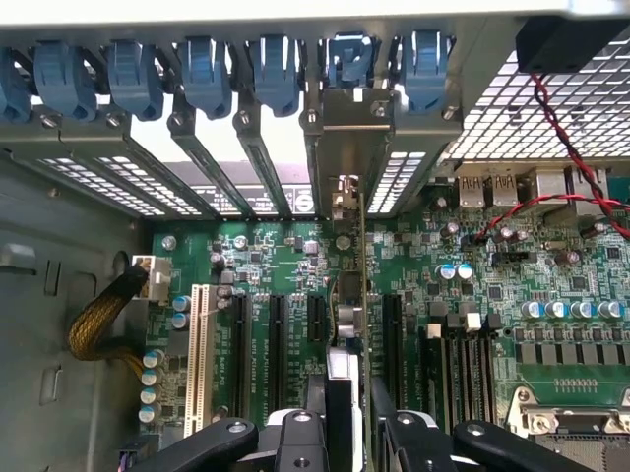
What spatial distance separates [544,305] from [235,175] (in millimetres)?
177

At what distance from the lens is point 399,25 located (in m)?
0.096

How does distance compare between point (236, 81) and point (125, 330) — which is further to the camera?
point (125, 330)

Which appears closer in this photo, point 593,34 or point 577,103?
point 593,34

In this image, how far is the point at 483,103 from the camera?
138 mm

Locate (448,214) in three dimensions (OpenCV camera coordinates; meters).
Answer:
(0.076, -0.015, 0.220)

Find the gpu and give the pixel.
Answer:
(354,294)

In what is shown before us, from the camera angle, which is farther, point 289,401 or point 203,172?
point 289,401

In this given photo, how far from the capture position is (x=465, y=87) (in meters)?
0.121

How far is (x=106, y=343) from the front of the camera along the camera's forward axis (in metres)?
0.182

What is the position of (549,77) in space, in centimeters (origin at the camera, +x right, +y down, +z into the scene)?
(7.4, -5.2, 12.1)

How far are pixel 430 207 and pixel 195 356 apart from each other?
152 millimetres

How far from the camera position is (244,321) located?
0.213 meters

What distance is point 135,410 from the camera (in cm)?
20.7

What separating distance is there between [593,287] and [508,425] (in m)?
0.088

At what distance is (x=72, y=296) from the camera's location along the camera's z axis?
167 mm

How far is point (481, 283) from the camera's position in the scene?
0.213 metres

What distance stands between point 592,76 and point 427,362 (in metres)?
0.144
